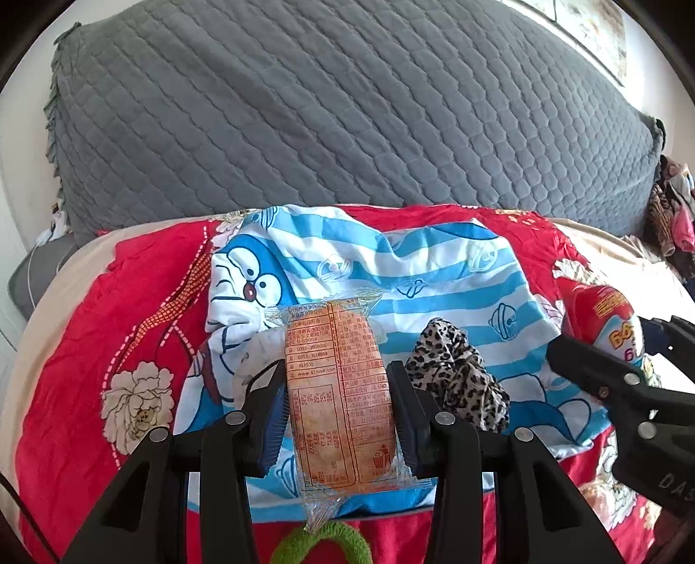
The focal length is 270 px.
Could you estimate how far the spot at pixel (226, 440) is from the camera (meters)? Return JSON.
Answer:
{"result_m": 0.065}
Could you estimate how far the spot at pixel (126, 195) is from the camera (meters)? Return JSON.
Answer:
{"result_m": 0.382}
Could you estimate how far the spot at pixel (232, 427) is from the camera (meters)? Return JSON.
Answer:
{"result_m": 0.071}
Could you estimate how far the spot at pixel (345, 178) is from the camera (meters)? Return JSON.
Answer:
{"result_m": 0.453}
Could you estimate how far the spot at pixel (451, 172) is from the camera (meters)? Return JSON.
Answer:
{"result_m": 0.462}
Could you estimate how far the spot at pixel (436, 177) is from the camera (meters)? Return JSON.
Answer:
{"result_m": 0.467}
